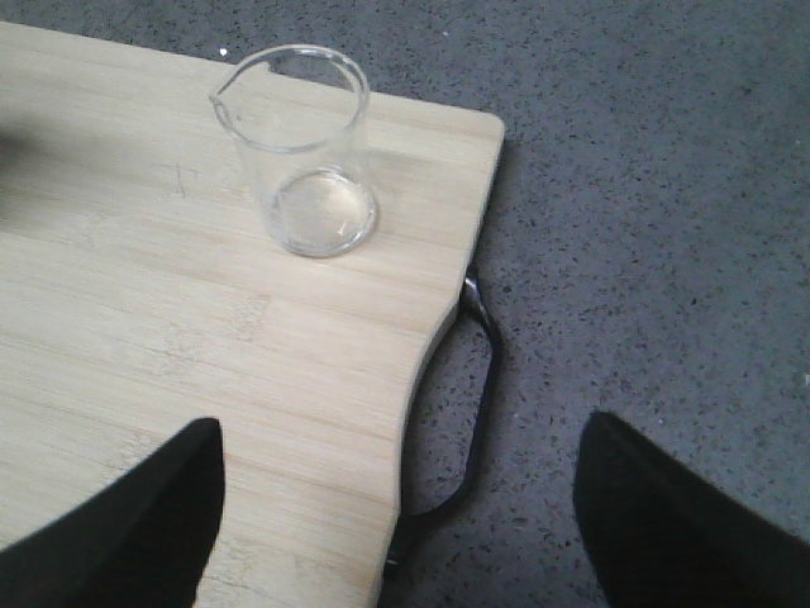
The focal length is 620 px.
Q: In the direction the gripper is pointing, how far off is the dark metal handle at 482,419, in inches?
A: around 3.2 in
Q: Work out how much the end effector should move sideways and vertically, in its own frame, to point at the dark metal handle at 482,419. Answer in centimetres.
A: right by 2.5 cm, down by 4.3 cm
